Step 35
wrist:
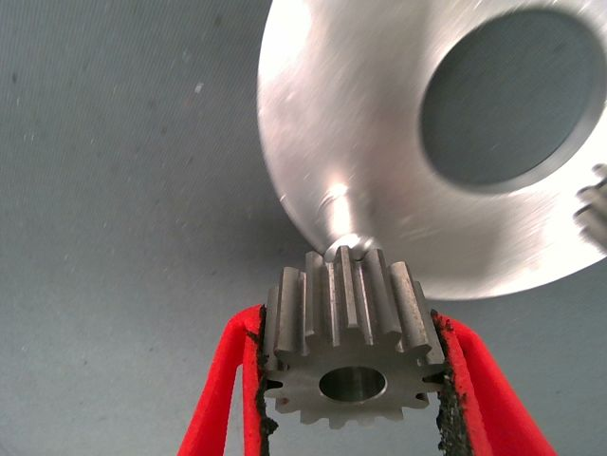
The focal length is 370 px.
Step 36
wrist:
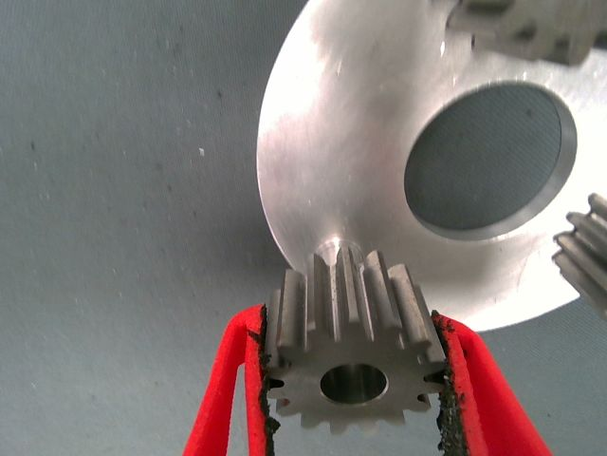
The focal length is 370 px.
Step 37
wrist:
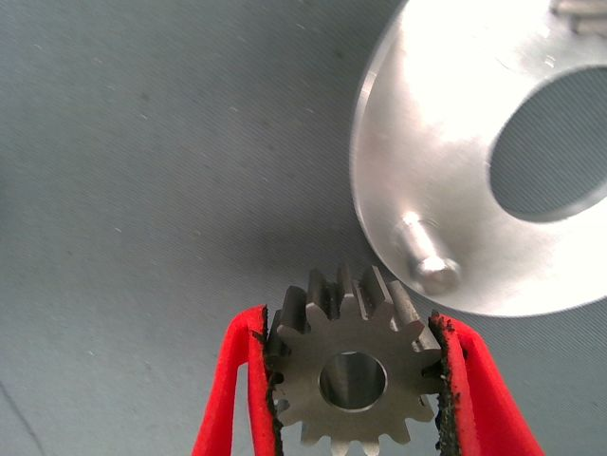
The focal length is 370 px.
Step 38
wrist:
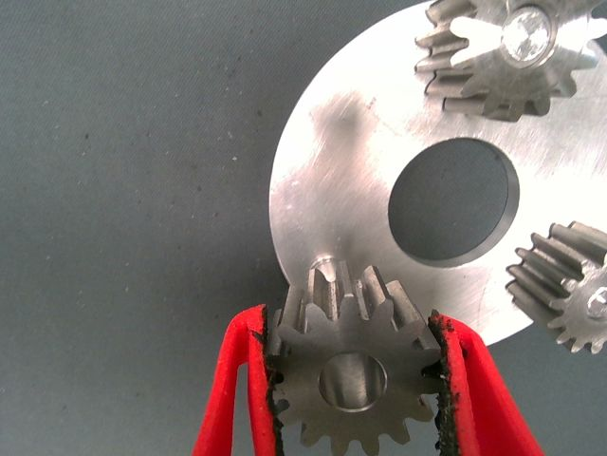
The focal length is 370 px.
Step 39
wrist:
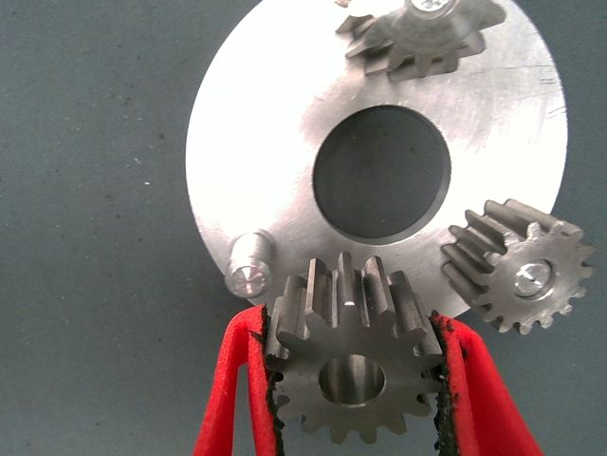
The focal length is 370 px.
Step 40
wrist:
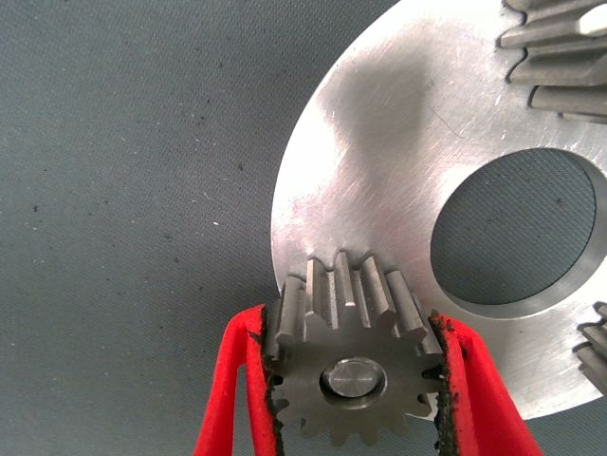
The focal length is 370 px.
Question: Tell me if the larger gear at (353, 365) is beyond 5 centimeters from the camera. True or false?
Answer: True.

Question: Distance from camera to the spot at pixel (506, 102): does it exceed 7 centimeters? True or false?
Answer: True.

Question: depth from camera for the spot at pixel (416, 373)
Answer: 8.2 centimeters, roughly.

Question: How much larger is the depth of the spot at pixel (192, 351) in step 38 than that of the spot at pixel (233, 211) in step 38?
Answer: 2.2 centimeters.

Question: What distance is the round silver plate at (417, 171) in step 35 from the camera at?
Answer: The depth is 11.4 centimeters.

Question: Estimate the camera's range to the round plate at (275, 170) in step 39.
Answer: Close to 13.3 centimeters.

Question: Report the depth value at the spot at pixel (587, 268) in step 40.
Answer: Roughly 11.1 centimeters.

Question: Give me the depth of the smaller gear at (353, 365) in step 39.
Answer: Somewhere near 9.0 centimeters.

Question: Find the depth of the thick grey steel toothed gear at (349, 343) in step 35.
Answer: It's 7.4 centimeters away.

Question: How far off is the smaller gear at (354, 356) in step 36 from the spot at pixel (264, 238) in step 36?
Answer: About 6.2 centimeters apart.

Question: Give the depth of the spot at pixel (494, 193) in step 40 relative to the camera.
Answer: About 10.5 centimeters from the camera.

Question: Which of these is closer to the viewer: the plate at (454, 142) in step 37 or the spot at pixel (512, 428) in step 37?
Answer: Closer: the spot at pixel (512, 428) in step 37

